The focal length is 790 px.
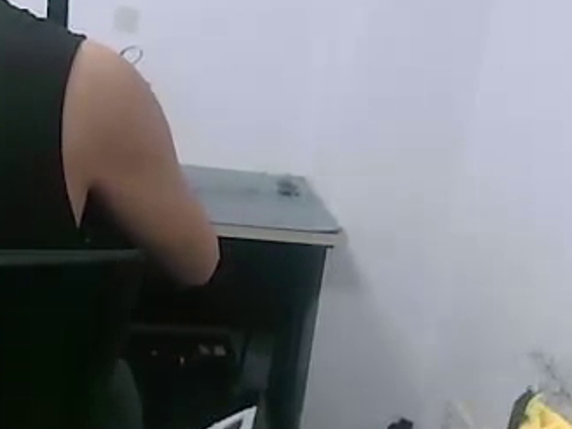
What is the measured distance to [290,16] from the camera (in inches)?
70.22

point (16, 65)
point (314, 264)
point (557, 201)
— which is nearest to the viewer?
point (16, 65)

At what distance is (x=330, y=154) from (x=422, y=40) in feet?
1.058

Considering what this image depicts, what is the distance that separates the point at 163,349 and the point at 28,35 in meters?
1.106

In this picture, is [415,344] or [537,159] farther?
[415,344]

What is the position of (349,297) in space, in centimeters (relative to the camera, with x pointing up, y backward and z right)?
(-19.9, -189.1, 15.3)

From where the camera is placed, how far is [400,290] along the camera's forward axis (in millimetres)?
1858

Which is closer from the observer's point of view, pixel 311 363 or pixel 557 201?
pixel 557 201

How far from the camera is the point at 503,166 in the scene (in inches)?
60.35

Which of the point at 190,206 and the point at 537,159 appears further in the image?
the point at 537,159

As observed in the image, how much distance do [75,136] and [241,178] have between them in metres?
1.136

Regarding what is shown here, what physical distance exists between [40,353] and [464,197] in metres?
1.181

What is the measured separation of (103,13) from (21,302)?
125.4cm

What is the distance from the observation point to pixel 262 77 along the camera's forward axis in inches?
71.74

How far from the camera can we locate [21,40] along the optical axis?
0.736m

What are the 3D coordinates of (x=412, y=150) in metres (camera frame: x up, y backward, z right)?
(0.145, -1.795, 0.287)

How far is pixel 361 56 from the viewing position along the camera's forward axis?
1.780 meters

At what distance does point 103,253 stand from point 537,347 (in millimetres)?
881

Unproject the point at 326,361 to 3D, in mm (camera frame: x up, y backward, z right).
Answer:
(-364, -1936, 100)

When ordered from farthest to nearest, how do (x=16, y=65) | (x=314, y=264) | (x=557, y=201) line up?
(x=314, y=264)
(x=557, y=201)
(x=16, y=65)

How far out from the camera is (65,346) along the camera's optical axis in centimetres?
71.8

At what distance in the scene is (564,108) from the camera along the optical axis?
1.335 m

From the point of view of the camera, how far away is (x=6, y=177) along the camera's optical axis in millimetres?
720
